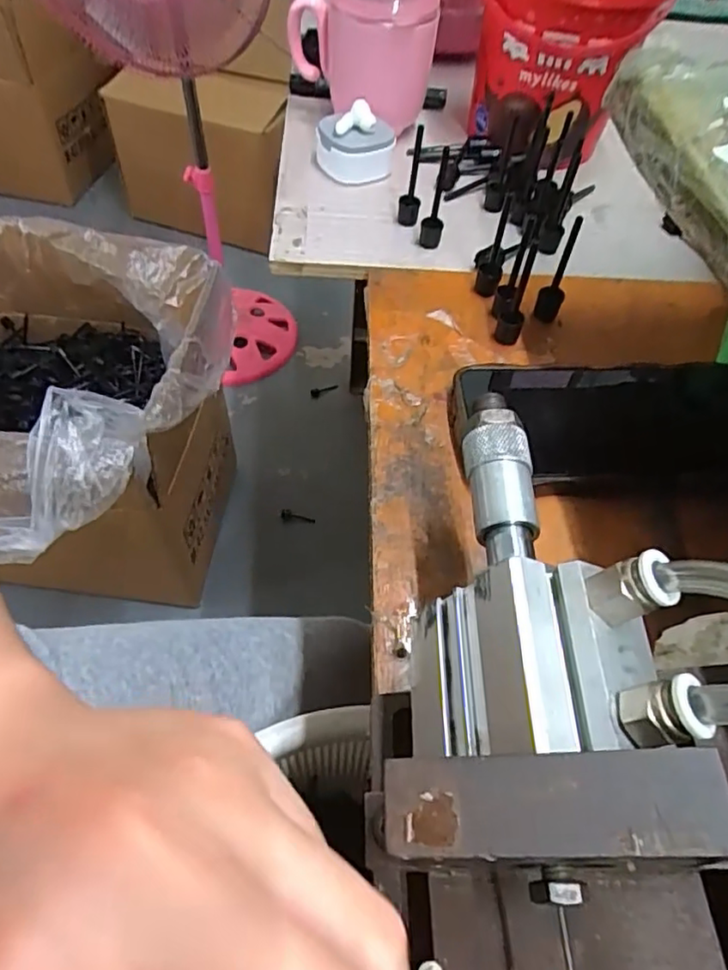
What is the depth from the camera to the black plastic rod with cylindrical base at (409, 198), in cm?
40.3
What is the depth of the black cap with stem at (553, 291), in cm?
34.4
